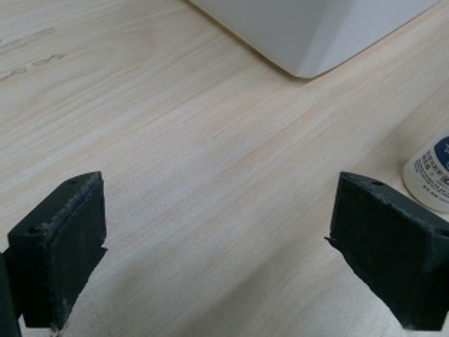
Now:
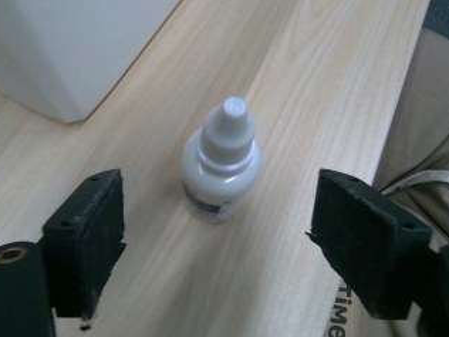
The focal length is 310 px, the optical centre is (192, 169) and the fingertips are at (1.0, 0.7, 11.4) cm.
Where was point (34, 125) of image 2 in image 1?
[258, 70]
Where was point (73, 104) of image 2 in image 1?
[323, 54]
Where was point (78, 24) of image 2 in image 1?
out of view
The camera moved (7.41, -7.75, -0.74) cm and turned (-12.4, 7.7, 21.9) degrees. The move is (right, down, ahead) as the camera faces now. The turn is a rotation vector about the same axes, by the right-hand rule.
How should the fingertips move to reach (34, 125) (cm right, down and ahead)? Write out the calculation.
Match in image 1: (258, 70)
Lens distortion: small
With the camera's turn undone = (258, 70) rotated by (12.4, -7.7, -21.9) degrees = (162, -19)
Parallax in y = -19 - 125 = -144 px
Pixels from centre = -19 - 169 = -188 px
Depth = (focal length × move down - pixels from centre × move ahead) / parallax = (310 × (-7.75) - (-188) × (-0.74)) / (-144) = (-2402.5 - 139.12) / (-144) = -2541.62 / (-144) = 17.7 cm
Right of the camera = (x - centre x) × depth / focal length = (34 - 192) × 17.7 / 310 = -9.0 cm
Down from the camera = (y - centre y) × depth / focal length = (125 - 169) × 17.7 / 310 = -2.5 cm
Offset = (right, down, depth) - fingertips = (-9.0, -2.5, 17.7) - (1.0, 0.7, 11.4) = (-10.0, -3.2, 6.3) cm
Would the fingertips close on that exact spot? no
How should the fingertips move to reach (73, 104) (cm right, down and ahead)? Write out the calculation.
Match in image 1: (323, 54)
Lens distortion: small
With the camera's turn undone = (323, 54) rotated by (12.4, -7.7, -21.9) degrees = (221, -61)
Parallax in y = -61 - 104 = -165 px
Pixels from centre = -61 - 169 = -230 px
Depth = (focal length × move down - pixels from centre × move ahead) / parallax = (310 × (-7.75) - (-230) × (-0.74)) / (-165) = (-2402.5 - 170.2) / (-165) = -2572.7 / (-165) = 15.6 cm
Right of the camera = (x - centre x) × depth / focal length = (73 - 192) × 15.6 / 310 = -6.0 cm
Down from the camera = (y - centre y) × depth / focal length = (104 - 169) × 15.6 / 310 = -3.3 cm
Offset = (right, down, depth) - fingertips = (-6.0, -3.3, 15.6) - (1.0, 0.7, 11.4) = (-7.0, -4.0, 4.2) cm
Would the fingertips close on that exact spot? no
